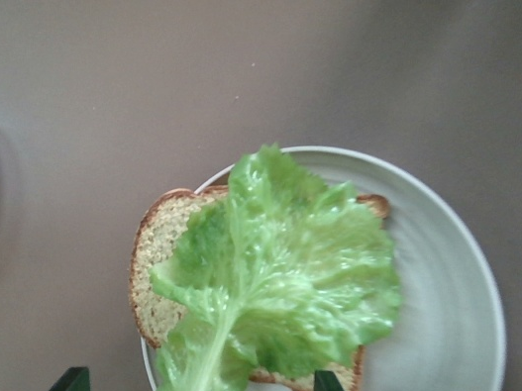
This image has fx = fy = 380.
Suppose the plate at <446, 338> gets bumped rightward in the photo. Does that move it toward the centre?
Answer: No.
To make more packing room between the gripper and the lettuce, which direction should the lettuce be pushed, as seen from the camera, right or left?
Answer: Right.
Which half of a mirrored copy of this photo contains the part of the plate at <446, 338>, left or right?
Answer: Left.
